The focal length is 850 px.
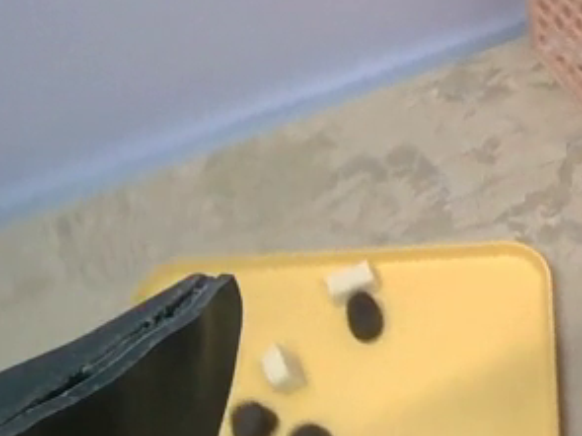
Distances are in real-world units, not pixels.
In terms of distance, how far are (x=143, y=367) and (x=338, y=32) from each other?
65.0 centimetres

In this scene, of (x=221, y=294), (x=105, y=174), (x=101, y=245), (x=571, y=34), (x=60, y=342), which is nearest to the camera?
(x=221, y=294)

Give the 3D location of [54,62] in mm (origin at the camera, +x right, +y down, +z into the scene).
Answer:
(-178, -123, 709)

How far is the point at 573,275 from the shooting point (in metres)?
0.58

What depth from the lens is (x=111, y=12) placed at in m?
0.69

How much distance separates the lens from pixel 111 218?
2.442 feet

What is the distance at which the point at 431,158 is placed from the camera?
0.68 meters

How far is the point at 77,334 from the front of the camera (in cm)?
68.0

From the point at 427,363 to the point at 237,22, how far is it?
32.2cm

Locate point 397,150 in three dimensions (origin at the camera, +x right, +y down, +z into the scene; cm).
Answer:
(8.8, -5.5, 69.8)

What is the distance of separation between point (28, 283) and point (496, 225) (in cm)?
36.7

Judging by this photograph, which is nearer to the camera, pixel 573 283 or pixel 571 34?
pixel 573 283

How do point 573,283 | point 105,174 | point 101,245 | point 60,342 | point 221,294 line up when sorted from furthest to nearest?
point 105,174 > point 101,245 > point 60,342 > point 573,283 > point 221,294

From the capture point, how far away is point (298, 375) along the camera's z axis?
58.8 cm

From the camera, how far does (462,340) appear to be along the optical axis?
1.880ft

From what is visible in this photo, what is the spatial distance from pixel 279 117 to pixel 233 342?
0.62 m

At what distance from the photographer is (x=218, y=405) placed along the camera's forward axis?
0.14 metres

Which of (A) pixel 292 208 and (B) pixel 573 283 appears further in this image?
(A) pixel 292 208

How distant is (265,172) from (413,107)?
5.33 inches

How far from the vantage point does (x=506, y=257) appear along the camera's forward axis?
1.966ft

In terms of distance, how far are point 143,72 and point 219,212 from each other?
0.434 feet

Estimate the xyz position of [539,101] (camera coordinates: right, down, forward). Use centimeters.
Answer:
(20.7, -9.7, 68.5)

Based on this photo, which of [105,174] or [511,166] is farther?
[105,174]
